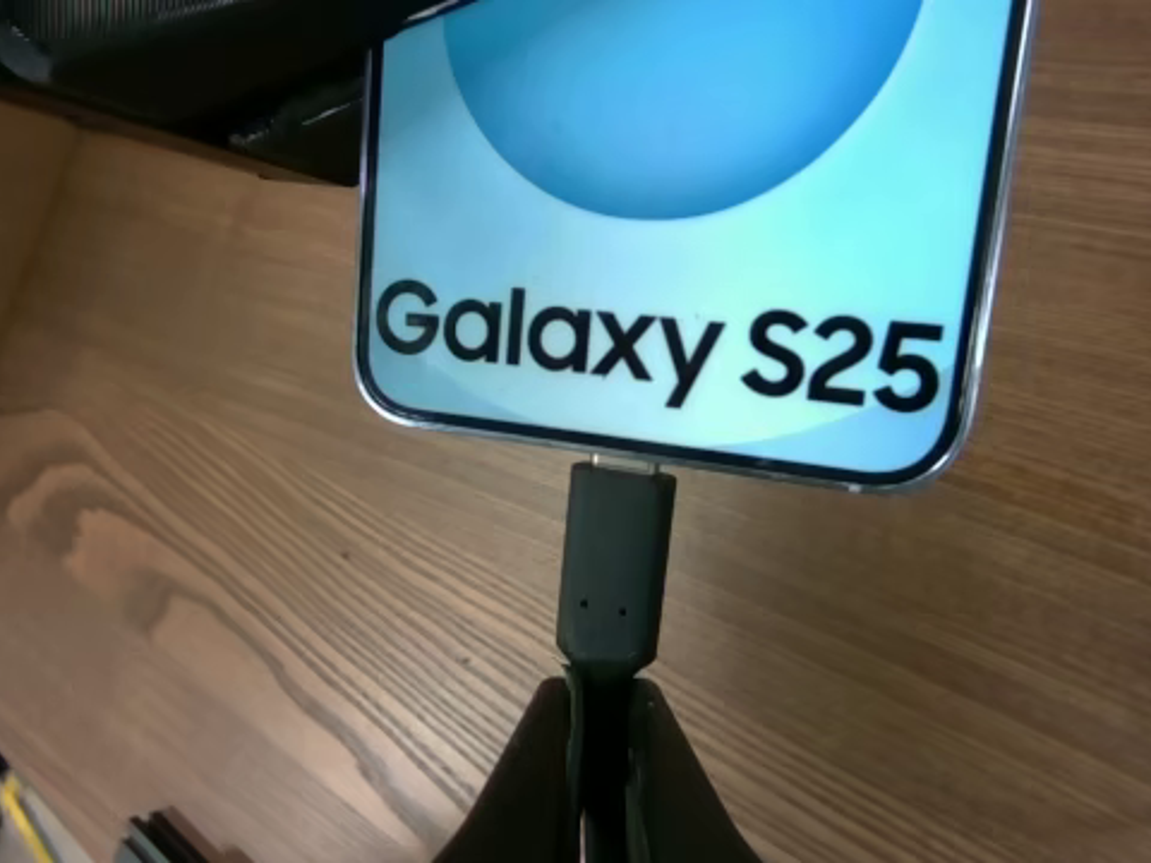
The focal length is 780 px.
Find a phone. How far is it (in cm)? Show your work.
Location: (687, 180)
Opposite edges: (362, 220), (997, 248)
Apparent span = √((997 − 362)² + (248 − 220)²) = 636 px
Real span ≈ 7.2 cm
Distance = focal length × real span / apparent span = 780 × 7.2 / 636 = 8.8 cm
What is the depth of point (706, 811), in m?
0.062
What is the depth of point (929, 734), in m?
0.296
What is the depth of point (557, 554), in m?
0.385
